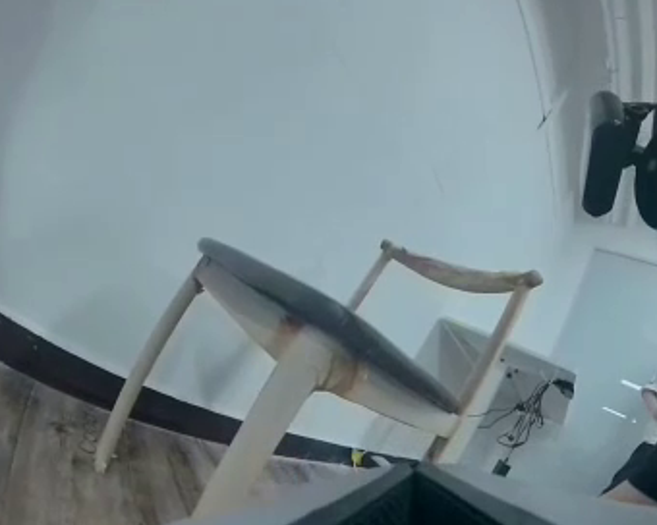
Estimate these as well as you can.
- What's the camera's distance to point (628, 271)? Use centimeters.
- Approximately 158.9 centimeters.
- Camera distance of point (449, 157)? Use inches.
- Looks like 39.7 inches.
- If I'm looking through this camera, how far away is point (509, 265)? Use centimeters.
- About 142.5 centimeters.
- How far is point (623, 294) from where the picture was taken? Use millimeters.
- 1536 millimeters or so.
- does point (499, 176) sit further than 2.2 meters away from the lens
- no
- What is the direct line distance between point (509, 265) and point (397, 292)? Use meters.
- Roughly 0.878 meters.
